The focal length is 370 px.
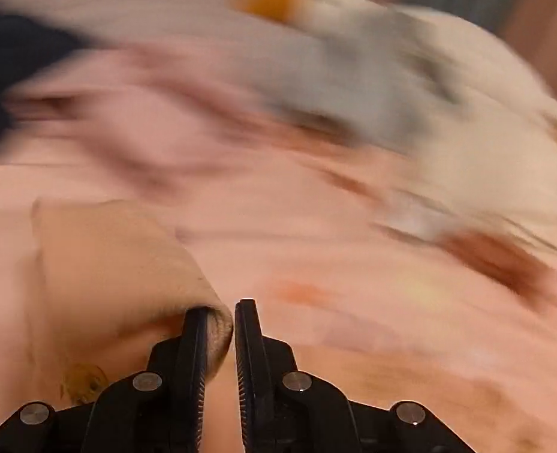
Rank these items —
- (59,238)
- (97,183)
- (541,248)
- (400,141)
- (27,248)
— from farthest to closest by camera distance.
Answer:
(400,141) > (541,248) > (97,183) > (27,248) > (59,238)

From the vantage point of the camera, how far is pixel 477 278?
1.396ft

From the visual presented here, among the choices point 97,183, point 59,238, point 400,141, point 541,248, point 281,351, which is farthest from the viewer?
point 400,141

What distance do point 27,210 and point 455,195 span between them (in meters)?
0.433

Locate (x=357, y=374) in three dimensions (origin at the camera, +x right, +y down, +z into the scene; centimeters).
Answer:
(6.8, 12.2, 28.7)

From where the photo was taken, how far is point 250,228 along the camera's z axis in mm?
338

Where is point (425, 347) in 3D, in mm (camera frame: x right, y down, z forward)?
(150, 119, 338)

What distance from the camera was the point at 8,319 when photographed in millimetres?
185

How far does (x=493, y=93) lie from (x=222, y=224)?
23.61 inches

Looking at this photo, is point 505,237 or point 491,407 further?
point 505,237

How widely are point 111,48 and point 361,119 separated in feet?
1.009

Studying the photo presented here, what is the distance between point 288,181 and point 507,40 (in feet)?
3.474

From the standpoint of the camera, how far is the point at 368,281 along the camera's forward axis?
35.2 cm

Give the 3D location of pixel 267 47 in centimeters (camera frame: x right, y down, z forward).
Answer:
(-0.9, -24.1, 46.1)

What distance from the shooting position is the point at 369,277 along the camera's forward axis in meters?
0.354

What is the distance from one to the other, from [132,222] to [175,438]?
0.110m

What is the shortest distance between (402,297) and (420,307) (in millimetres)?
26

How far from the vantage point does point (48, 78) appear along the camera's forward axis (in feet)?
0.947

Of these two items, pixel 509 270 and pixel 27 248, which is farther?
pixel 509 270

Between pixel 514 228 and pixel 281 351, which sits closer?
pixel 281 351

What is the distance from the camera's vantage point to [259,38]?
0.476 meters

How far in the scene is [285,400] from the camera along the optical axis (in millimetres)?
76

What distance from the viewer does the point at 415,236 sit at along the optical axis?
40.8cm
